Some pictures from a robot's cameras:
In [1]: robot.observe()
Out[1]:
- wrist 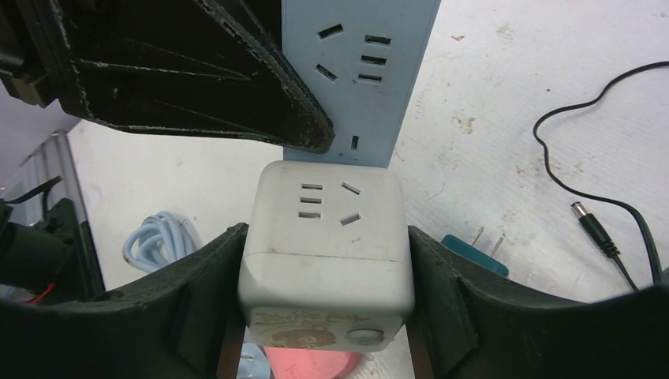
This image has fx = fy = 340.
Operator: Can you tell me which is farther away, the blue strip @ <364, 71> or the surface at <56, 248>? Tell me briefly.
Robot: The surface at <56, 248>, by depth.
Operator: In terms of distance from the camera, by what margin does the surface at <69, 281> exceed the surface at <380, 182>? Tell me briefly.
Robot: Close to 24.2 cm.
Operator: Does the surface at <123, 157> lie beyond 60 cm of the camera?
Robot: No
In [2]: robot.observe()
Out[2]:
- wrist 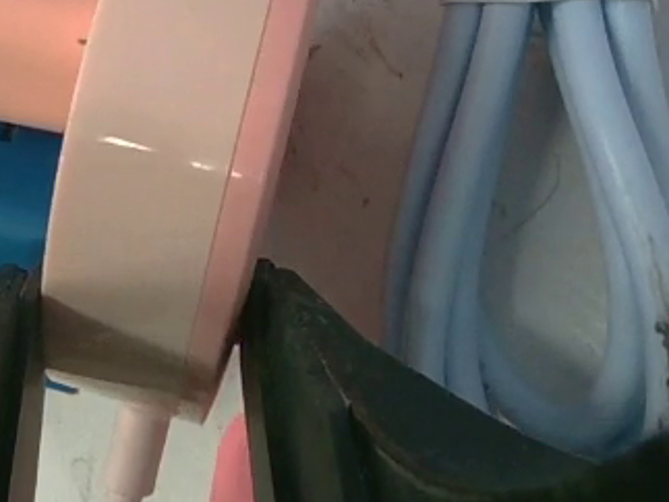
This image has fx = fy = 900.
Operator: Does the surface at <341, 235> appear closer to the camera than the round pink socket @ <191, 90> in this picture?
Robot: No
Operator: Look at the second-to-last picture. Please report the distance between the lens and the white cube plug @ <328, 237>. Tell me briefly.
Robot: Roughly 11.3 cm from the viewpoint.
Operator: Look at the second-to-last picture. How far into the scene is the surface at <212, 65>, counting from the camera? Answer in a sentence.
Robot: I'd say 10.5 cm.
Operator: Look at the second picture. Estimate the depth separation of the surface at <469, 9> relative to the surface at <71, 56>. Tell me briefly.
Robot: 3.9 cm.
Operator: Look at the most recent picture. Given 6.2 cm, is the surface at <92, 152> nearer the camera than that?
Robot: No
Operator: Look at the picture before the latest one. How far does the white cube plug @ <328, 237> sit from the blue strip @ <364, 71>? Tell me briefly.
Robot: roughly 5.5 cm
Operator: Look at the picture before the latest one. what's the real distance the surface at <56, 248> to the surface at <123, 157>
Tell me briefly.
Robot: ~13.8 cm
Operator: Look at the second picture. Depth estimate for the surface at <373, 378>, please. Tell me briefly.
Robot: Estimated at 9.7 cm.
